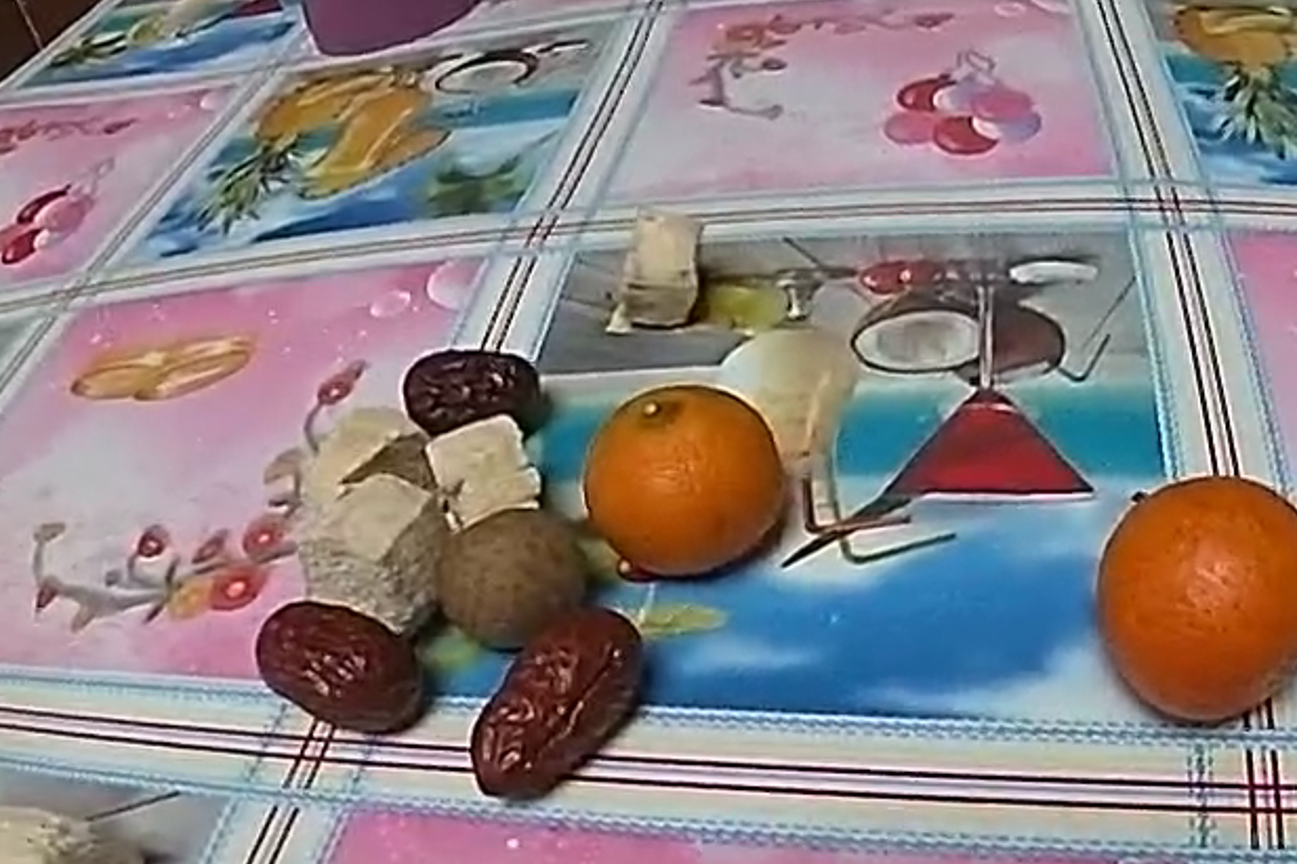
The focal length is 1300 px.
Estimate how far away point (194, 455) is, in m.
0.280
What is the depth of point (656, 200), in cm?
29.7
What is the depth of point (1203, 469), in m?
0.195
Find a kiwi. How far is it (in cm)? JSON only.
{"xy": [511, 577], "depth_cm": 20.0}
